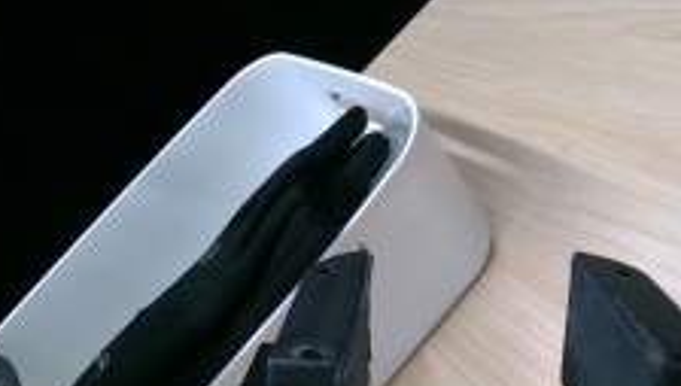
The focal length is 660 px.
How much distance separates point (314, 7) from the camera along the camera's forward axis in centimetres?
110.9

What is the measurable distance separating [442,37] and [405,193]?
0.268 m

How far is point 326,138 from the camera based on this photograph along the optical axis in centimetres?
31.9

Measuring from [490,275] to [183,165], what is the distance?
21.2 cm

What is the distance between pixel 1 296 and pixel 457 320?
0.881 meters

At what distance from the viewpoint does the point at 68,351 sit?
42.7cm

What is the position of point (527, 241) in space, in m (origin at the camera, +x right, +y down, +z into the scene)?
(0.097, 0.025, 0.336)

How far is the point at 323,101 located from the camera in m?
0.417

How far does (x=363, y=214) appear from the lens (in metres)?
0.273

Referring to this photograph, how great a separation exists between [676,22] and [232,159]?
0.933ft

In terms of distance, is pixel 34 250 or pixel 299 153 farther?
pixel 34 250

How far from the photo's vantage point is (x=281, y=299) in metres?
0.267

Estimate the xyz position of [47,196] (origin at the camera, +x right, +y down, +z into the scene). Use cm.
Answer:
(-42.2, 0.7, 100.3)

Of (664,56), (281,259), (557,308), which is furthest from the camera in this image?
(664,56)

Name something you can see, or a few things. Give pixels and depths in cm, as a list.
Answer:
- bin (217, 165): 44.4 cm
- black cloth (247, 256): 27.4 cm

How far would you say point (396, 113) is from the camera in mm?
324

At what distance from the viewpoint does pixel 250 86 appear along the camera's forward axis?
0.436 m

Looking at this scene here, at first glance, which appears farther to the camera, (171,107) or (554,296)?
(171,107)
